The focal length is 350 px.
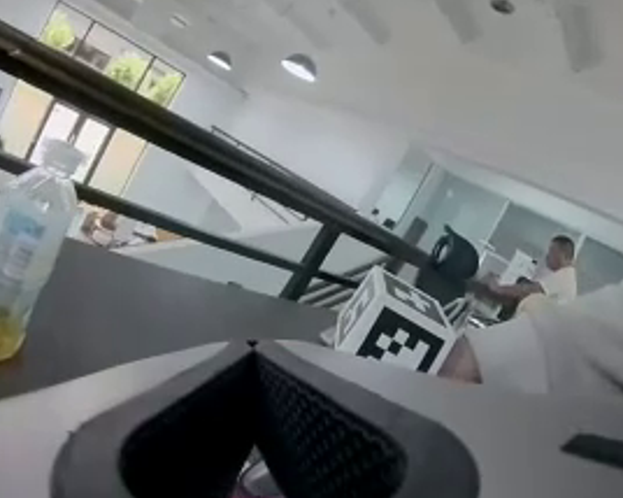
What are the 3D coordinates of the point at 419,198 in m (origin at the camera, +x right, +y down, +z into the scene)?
(1.843, -0.804, 5.907)

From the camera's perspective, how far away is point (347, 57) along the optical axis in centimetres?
578.6

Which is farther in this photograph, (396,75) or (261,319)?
(396,75)

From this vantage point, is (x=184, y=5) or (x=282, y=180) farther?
(x=184, y=5)

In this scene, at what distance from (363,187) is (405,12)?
261.1 centimetres

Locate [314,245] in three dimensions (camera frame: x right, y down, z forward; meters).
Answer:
(0.012, -0.010, 1.167)

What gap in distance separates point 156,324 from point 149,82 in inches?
294.68

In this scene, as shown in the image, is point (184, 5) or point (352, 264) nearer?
point (352, 264)

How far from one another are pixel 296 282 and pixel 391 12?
4893 millimetres

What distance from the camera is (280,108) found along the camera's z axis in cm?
662.4

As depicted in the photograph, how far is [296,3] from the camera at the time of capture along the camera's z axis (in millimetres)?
5041

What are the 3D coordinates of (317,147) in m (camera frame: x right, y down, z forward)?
(0.124, -1.725, 5.878)

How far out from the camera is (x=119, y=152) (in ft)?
23.035

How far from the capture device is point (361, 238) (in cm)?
125.4

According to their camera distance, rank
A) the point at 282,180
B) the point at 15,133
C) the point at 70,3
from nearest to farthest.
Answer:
the point at 282,180
the point at 70,3
the point at 15,133

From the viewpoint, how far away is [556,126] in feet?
11.454

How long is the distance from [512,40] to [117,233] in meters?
8.079

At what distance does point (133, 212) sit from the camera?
0.725m

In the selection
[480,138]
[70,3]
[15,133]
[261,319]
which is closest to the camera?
[261,319]

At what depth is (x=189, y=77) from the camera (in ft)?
21.785

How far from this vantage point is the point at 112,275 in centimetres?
53.8

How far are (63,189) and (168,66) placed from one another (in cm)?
773.9

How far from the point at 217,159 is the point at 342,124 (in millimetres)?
5264
